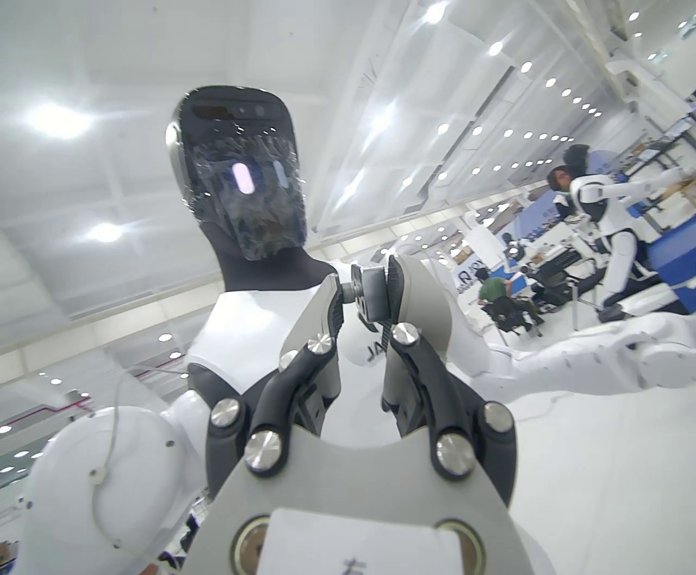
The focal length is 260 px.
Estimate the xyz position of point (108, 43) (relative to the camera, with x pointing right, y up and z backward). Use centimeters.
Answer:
(-211.9, 195.5, -191.8)

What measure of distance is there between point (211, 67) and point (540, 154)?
322.50 inches

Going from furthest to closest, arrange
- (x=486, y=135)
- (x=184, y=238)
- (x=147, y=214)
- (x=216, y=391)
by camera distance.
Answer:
(x=486, y=135) → (x=184, y=238) → (x=147, y=214) → (x=216, y=391)

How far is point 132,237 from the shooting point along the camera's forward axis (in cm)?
325.5

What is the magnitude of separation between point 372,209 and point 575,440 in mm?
5457

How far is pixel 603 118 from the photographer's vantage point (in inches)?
258.98

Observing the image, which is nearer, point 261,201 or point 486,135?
point 261,201

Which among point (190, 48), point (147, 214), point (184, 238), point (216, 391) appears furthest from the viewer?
point (184, 238)

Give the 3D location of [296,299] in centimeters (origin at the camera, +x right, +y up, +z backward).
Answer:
(-6.8, -2.9, -30.2)

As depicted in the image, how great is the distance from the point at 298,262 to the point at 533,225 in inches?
214.27

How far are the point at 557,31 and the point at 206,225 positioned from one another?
6836mm

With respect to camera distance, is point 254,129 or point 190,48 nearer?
point 254,129

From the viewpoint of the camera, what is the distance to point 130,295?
12.557 feet

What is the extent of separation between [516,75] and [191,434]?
6754mm

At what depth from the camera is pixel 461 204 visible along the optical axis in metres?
7.042

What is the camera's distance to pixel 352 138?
4092mm

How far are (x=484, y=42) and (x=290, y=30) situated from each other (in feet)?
10.443

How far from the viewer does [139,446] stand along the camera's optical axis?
19.7 cm

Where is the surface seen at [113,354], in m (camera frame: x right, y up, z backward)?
(-3.763, -1.238, -3.742)

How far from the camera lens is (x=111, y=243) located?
10.262 ft

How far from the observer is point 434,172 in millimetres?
5987

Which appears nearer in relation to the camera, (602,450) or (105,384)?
(602,450)

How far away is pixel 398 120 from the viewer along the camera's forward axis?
168.78 inches
